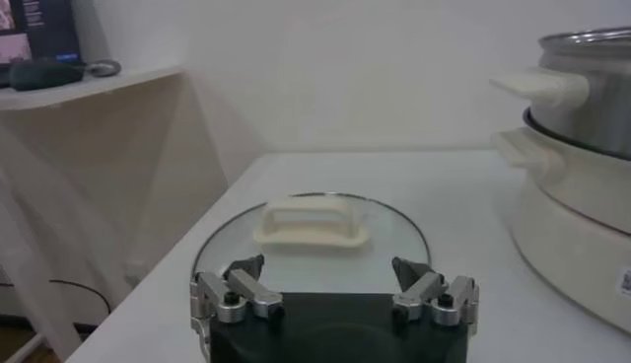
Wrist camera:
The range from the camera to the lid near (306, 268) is 37 centimeters.
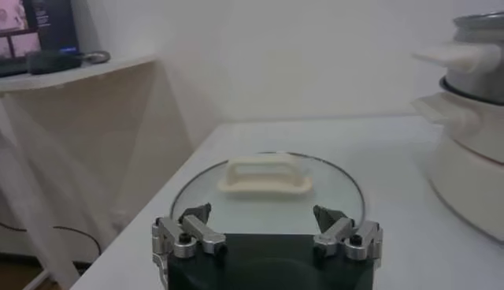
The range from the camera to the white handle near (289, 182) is 37 centimeters.
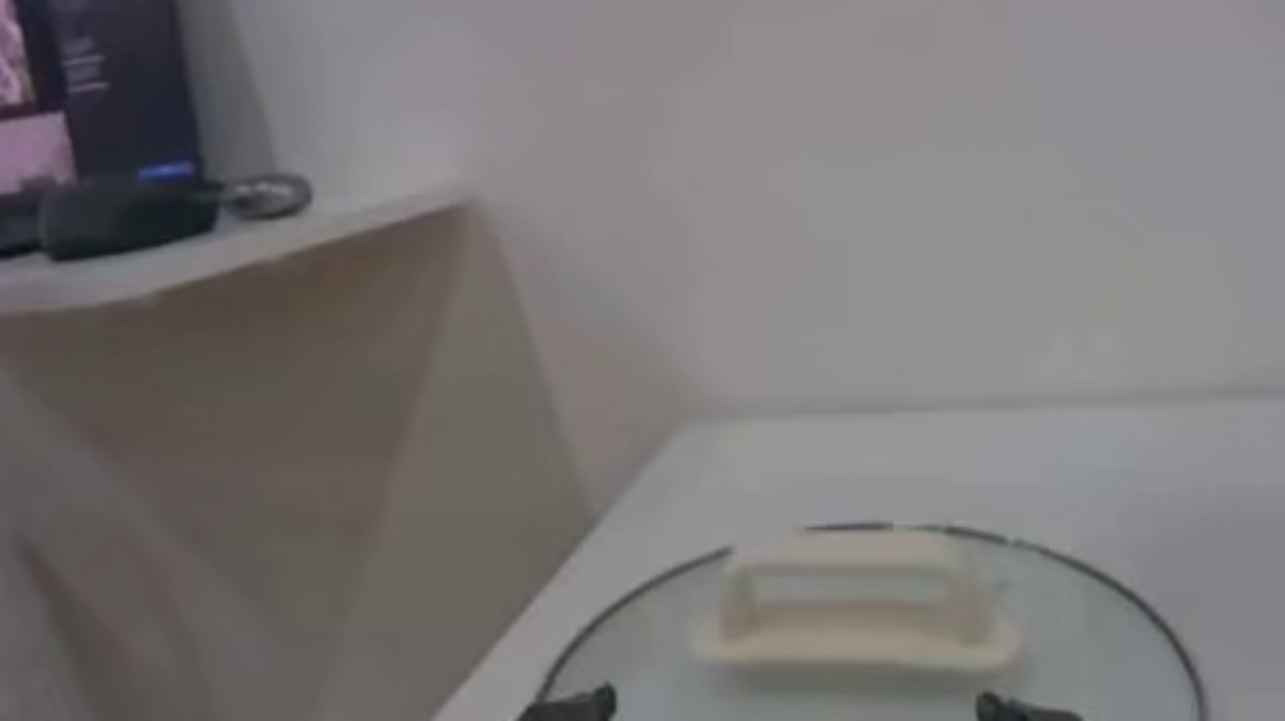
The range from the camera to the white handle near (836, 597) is 38 centimeters.
